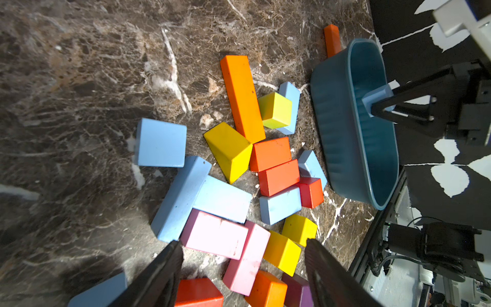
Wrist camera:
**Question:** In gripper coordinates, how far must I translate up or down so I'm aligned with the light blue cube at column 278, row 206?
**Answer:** down: 6.0 cm

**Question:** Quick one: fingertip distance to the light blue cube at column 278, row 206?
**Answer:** 11.8 cm

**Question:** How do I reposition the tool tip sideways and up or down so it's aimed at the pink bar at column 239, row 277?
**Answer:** left: 0.1 cm / down: 9.1 cm

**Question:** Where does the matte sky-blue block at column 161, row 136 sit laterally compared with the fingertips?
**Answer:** left: 5.5 cm

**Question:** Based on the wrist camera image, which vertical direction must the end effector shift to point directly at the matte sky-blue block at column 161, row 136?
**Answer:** up

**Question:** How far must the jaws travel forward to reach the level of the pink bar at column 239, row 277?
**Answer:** 3.3 cm

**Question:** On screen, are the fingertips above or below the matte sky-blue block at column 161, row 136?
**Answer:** below

